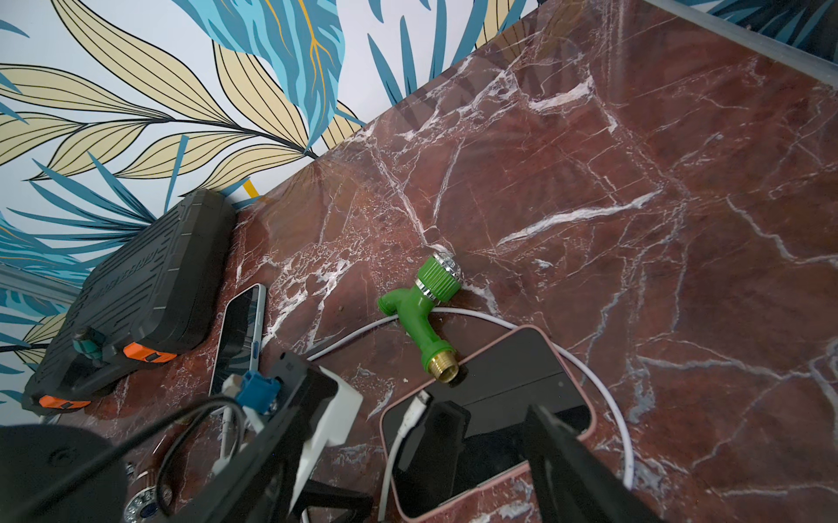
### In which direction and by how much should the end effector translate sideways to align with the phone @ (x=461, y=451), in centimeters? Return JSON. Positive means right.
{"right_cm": 3.4}

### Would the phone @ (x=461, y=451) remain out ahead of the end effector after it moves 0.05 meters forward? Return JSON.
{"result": true}

